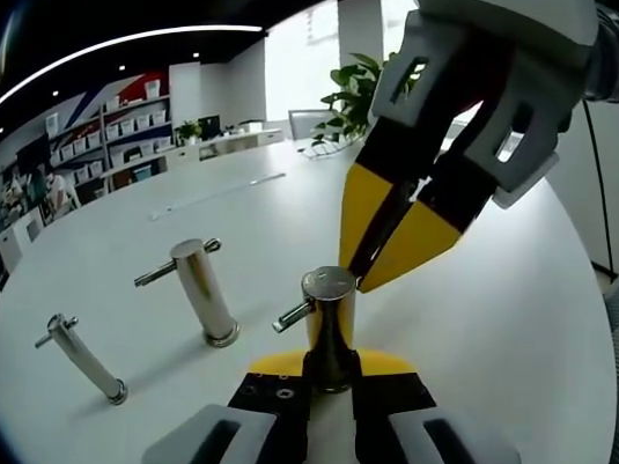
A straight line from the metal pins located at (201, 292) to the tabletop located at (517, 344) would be 19.7 cm long.
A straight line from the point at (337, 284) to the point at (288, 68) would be 433.2 cm long.
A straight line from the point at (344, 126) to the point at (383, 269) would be 69.9 cm long.
